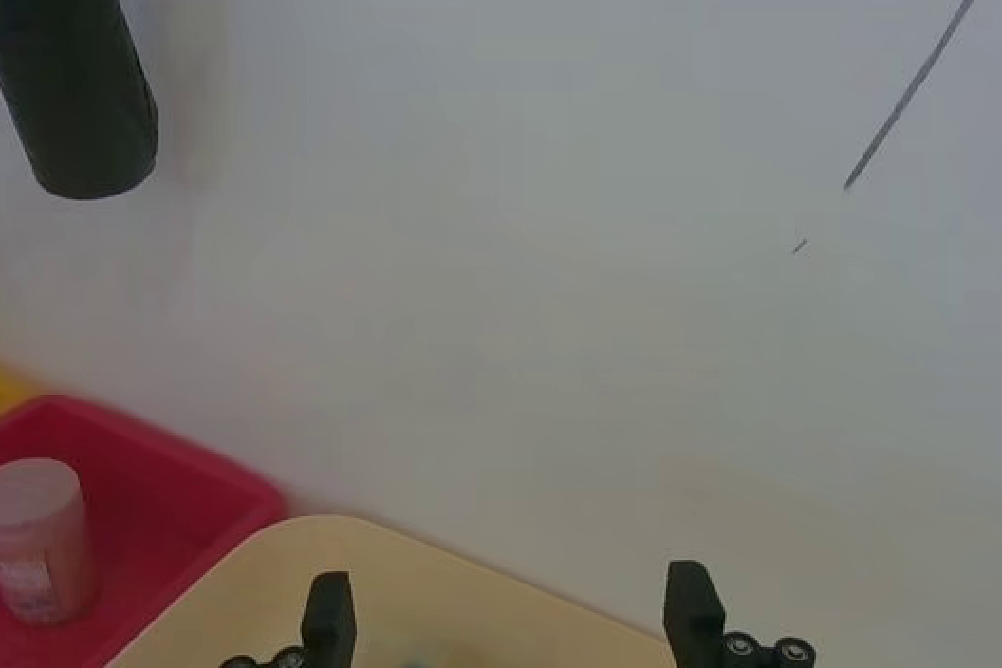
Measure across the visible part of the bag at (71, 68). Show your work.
Actual size ≈ 5.1 cm
Edge pixels: (3, 95), (134, 44)
Size in the image = √((134 − 3)² + (95 − 44)²) = 141 px
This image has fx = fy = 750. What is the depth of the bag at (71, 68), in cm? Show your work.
Distance from the camera = focal length × actual size / size in the image = 750 × 5.1 / 141 = 27.1 cm
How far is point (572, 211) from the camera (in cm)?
28.2
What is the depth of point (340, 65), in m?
0.292
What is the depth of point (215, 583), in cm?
36.3
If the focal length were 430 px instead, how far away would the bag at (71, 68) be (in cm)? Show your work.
Distance from the camera = focal length × actual size / size in the image = 430 × 5.1 / 141 = 15.6 cm
